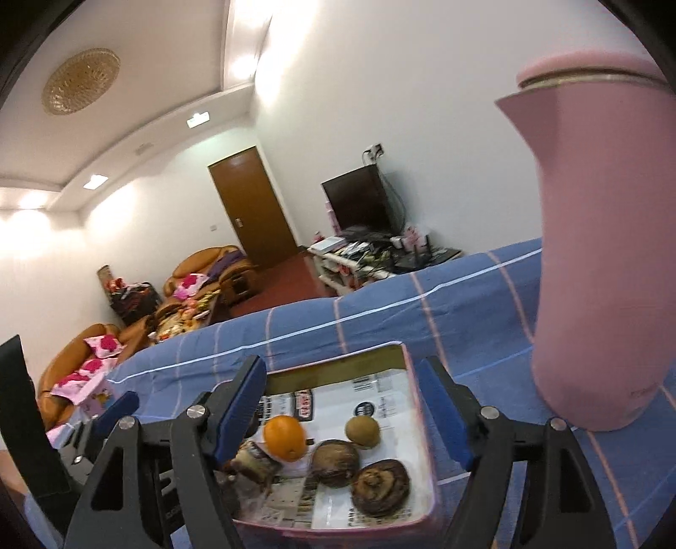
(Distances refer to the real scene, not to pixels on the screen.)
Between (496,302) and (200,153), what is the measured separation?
4679 millimetres

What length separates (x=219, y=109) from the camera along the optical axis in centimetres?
291.0

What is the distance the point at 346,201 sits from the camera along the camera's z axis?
70.82 inches

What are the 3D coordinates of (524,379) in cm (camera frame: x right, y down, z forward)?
(15.2, 7.3, 16.6)

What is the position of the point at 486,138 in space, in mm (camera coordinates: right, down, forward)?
(573, -601, 777)

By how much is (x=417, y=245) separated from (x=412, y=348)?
114.2 centimetres

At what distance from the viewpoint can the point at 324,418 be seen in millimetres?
217

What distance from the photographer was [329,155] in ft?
6.58

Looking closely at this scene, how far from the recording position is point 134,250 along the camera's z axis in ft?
10.74

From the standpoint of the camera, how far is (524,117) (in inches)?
3.07

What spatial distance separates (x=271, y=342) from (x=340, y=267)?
5.662 feet

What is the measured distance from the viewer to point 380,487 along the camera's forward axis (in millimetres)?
120

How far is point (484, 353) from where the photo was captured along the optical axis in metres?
0.21

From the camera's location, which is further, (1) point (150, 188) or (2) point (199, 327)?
(1) point (150, 188)

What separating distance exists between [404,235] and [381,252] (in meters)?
0.17

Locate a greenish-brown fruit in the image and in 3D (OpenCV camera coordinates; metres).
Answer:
(362, 431), at (0.016, 0.103, 0.170)

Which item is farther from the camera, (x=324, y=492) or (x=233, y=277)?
(x=233, y=277)
